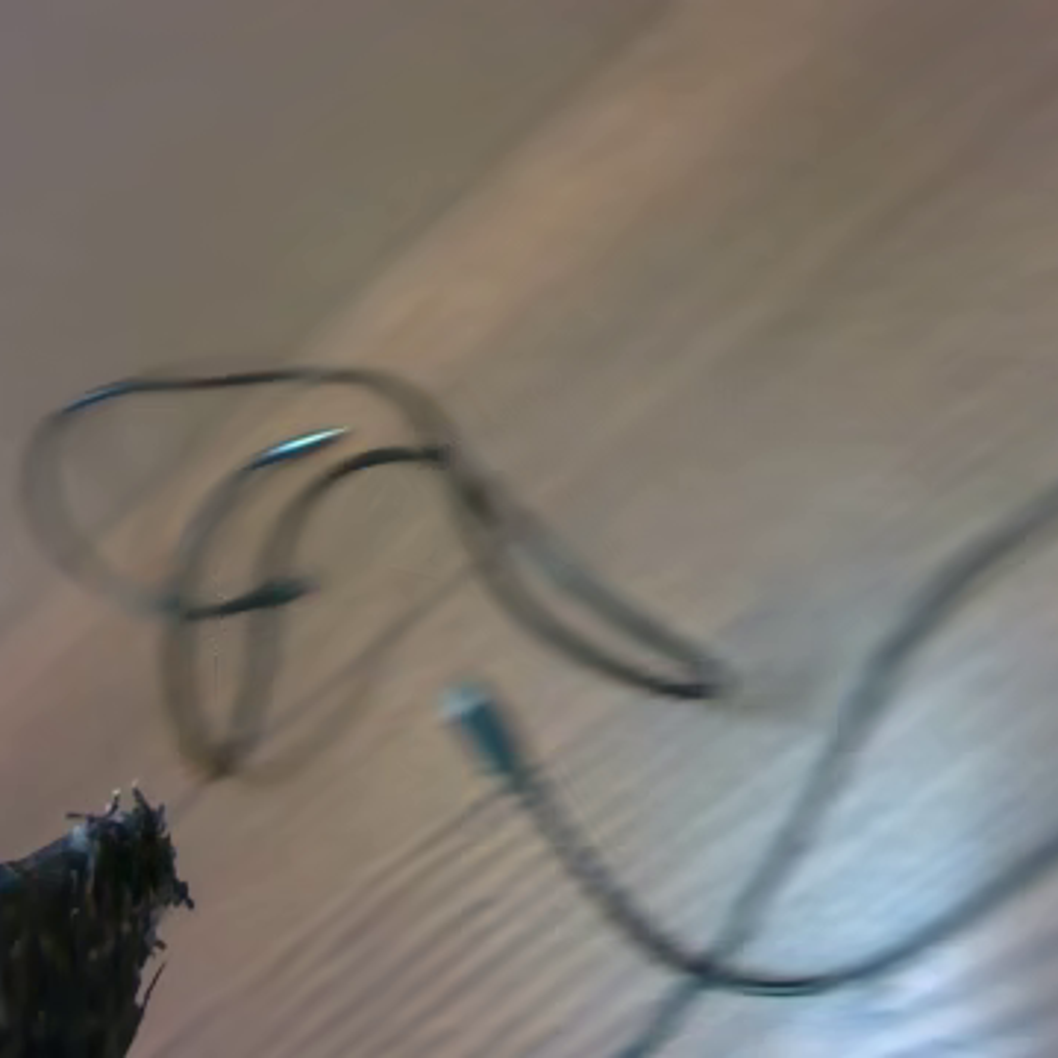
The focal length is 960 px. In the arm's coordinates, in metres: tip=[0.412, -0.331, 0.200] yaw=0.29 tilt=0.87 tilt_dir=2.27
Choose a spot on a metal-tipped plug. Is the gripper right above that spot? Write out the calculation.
Metal-tipped plug: at (468, 706)
Where the gripper would land: (954, 869)
Gap right in the picture ≈ -0.174 m
Gap up in the picture ≈ 0.058 m
Picture right, in the arm's axes = (cos(yaw), sin(yaw)) = (cos(0.29), sin(0.29)) = (0.958, 0.286)
Picture up, in the arm's axes = (-sin(yaw), cos(yaw)) = (-0.286, 0.958)
Move = gap right * picture right + gap up * picture up = -0.174 * (0.958, 0.286) + 0.058 * (-0.286, 0.958) = (-0.183, 0.006) m
New position = tip + move = (0.412, -0.331) + (-0.183, 0.006) = (0.229, -0.325) m
Length of the move = sqrt((-0.183)^2 + 0.006^2) = 0.183 m
Lined up (within 0.02 m)? 0.183 >= 0.02, so no
